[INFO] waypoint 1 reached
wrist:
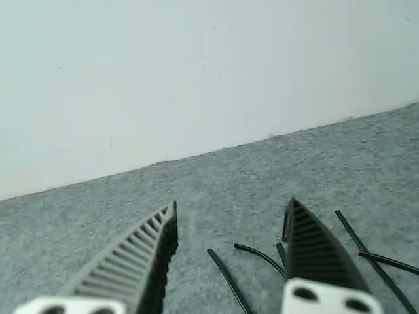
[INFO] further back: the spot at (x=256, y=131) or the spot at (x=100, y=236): The spot at (x=256, y=131)
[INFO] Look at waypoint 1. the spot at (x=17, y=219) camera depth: 18 inches
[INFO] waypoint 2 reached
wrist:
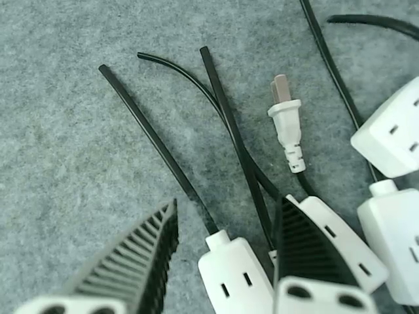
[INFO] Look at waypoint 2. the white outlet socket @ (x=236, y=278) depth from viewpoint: 6 inches
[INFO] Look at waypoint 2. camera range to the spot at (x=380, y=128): 6 inches
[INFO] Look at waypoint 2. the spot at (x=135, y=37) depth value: 8 inches
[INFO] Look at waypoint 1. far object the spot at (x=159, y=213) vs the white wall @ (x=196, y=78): The white wall @ (x=196, y=78)
